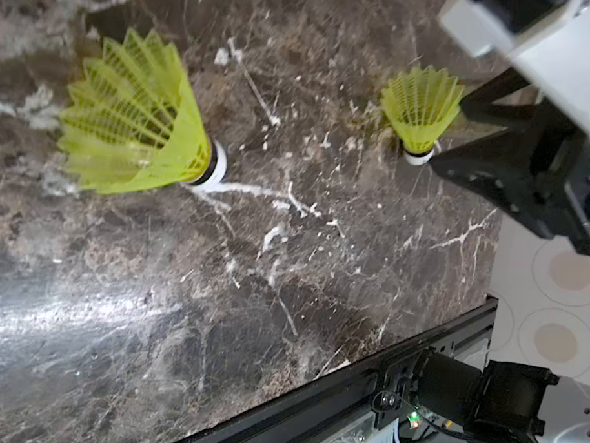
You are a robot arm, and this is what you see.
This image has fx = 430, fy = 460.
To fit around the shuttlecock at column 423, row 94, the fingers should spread 0.06m.
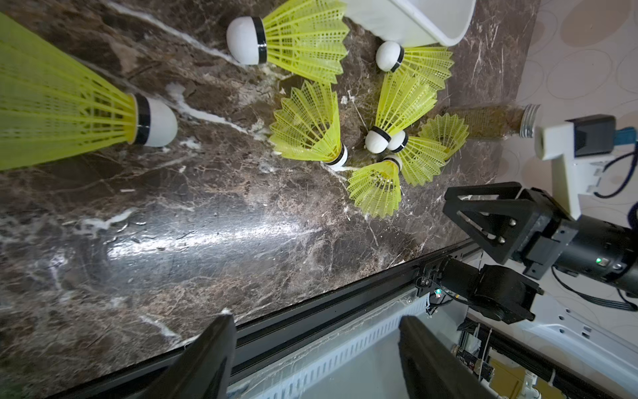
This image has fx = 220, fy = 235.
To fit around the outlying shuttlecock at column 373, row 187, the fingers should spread 0.06m.
